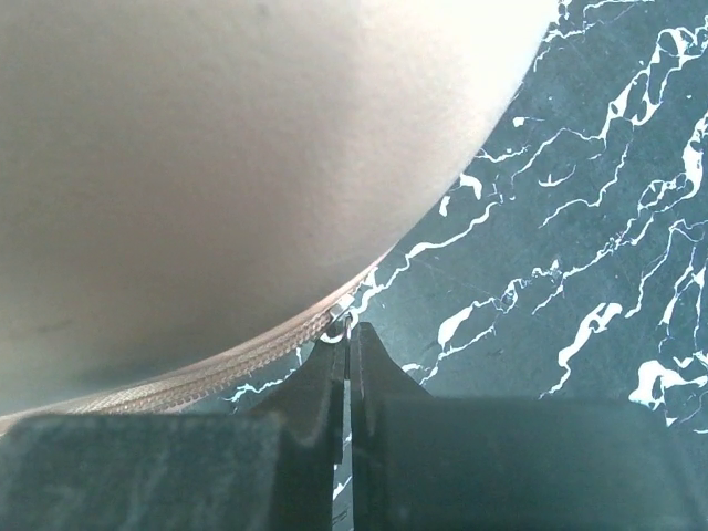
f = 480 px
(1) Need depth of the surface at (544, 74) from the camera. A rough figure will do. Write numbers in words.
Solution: Twenty-eight centimetres
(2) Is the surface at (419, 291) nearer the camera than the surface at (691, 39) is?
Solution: Yep
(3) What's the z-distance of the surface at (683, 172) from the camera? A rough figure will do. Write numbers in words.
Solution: Twenty-nine centimetres
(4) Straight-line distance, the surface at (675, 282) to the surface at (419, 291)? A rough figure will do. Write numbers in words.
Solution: Sixteen centimetres
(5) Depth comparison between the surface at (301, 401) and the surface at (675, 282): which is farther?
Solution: The surface at (675, 282)
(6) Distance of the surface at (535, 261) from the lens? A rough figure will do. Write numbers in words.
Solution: Twenty-seven centimetres
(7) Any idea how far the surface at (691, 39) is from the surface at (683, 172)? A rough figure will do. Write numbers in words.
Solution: Nine centimetres
